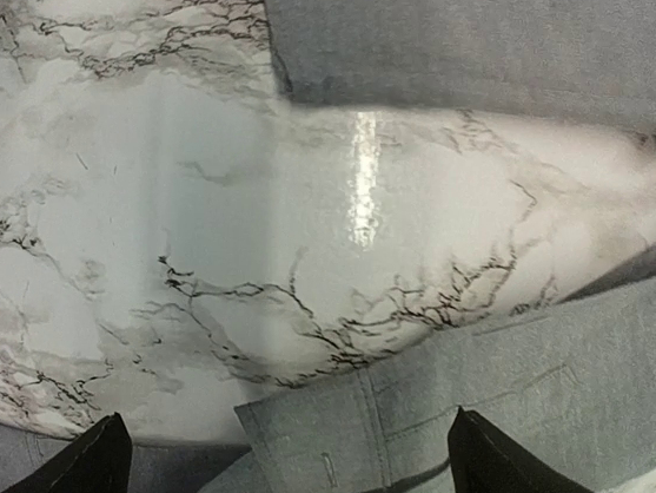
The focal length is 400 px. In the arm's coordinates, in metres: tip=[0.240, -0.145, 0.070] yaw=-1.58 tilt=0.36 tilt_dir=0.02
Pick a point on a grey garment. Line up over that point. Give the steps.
Grey garment: pixel (536, 30)
Spot straight below the gripper: (292, 356)
Offset right in the image ≈ 0.114 m
Offset up in the image ≈ 0.140 m
Image right, in the arm's axes = (cos(yaw), sin(yaw)) = (cos(-1.58), sin(-1.58)) = (-0.009, -1.000)
Image up, in the arm's axes = (-sin(yaw), cos(yaw)) = (1.000, -0.009)
Move = offset right × image right + offset up × image up = 0.114 × (-0.009, -1.000) + 0.140 × (1.000, -0.009) = (0.139, -0.115) m
New position = tip + move = (0.240, -0.145) + (0.139, -0.115) = (0.379, -0.260) m
Distance to move = √(0.139² + (-0.115)²) = 0.180 m
Lined up before moving (within 0.02 m)? 0.180 ≥ 0.02, so no
